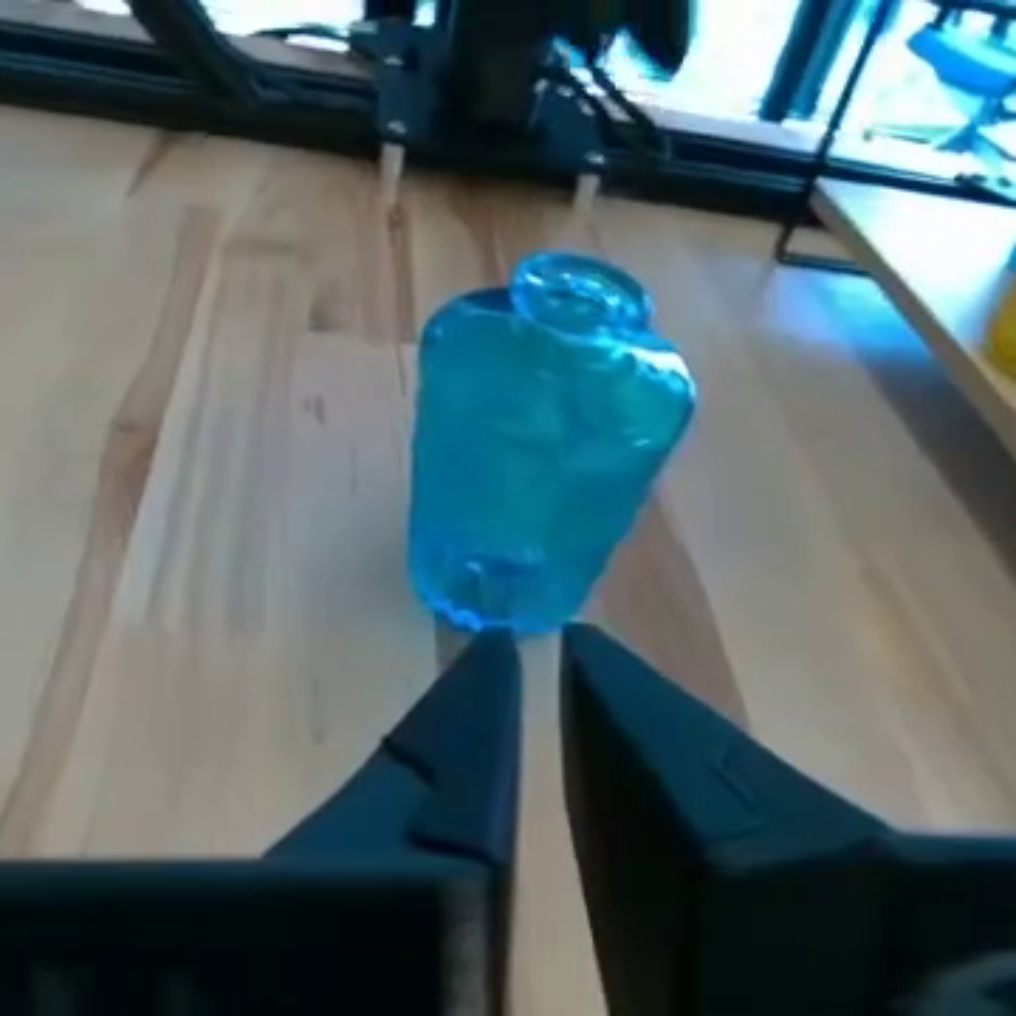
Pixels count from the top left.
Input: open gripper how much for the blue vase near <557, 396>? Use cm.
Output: 6.2 cm
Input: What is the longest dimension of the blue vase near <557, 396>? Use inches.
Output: 3.9 in
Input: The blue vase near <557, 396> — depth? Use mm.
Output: 207 mm
